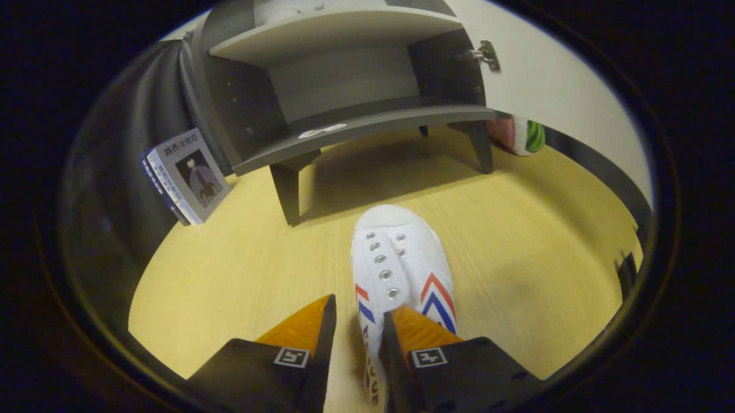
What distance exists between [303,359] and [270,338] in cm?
3.0

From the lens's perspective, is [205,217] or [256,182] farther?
[256,182]

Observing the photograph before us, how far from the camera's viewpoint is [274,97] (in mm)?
324

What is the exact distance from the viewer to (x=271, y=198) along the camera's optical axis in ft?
1.213

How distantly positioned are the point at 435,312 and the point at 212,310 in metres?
0.272

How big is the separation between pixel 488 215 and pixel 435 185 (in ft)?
0.323

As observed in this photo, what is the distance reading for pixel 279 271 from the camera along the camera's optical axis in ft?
0.724

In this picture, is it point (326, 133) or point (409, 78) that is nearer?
point (326, 133)

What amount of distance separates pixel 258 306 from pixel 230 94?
295 millimetres

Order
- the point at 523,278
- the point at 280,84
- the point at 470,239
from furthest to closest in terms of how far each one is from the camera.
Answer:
the point at 280,84, the point at 470,239, the point at 523,278

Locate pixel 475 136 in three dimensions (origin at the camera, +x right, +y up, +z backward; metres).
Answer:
(0.169, 0.129, -0.269)

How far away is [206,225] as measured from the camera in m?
0.337

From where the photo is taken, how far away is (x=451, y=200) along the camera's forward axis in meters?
0.259

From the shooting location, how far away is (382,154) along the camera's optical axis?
42.1 centimetres

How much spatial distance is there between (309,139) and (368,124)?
6.4 centimetres

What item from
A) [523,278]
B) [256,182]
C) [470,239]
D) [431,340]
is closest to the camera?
[431,340]

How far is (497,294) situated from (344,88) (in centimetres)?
48.4

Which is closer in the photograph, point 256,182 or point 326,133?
point 326,133

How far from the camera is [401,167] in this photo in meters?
0.359

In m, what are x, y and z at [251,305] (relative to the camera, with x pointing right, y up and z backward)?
(-0.137, -0.132, -0.183)

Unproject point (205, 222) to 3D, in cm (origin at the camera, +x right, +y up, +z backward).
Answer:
(-37.1, -3.5, -35.1)

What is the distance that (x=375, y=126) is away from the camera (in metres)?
0.201

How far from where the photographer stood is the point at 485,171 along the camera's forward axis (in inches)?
11.51
